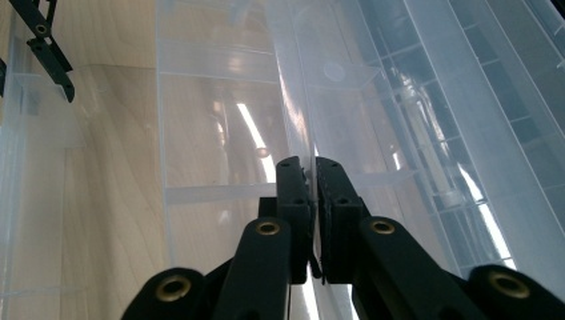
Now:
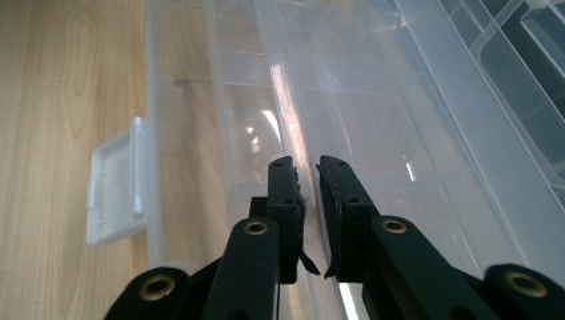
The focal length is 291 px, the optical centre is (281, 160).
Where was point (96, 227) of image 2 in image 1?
out of view
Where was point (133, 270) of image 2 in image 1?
[21, 277]
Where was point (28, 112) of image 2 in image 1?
out of view
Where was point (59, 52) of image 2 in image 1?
out of view
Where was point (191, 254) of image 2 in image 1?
[92, 258]
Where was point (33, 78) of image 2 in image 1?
out of view
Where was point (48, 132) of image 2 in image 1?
out of view
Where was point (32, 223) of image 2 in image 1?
out of view
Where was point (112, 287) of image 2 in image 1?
out of view
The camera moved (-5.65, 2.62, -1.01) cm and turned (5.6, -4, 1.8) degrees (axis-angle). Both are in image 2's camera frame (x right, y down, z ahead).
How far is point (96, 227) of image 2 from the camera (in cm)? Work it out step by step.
Match in image 1: out of view, so can't triangulate
Estimated depth: about 17.5 cm
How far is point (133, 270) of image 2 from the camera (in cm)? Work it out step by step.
Match in image 1: (21, 277)
Lens distortion: small
With the camera's turn undone = (21, 277) rotated by (-5.6, 4, -1.8) degrees = (49, 311)
Disparity in x = 49 - 133 = -84 px
Pixels from centre = 49 - 281 = -232 px
Depth = (focal length * move right - pixels from centre * move ahead) / disparity = (291 * (-5.65) - (-232) * (-1.01)) / (-84) = (-1644.15 - 234.32) / (-84) = -1878.47 / (-84) = 22.4 cm
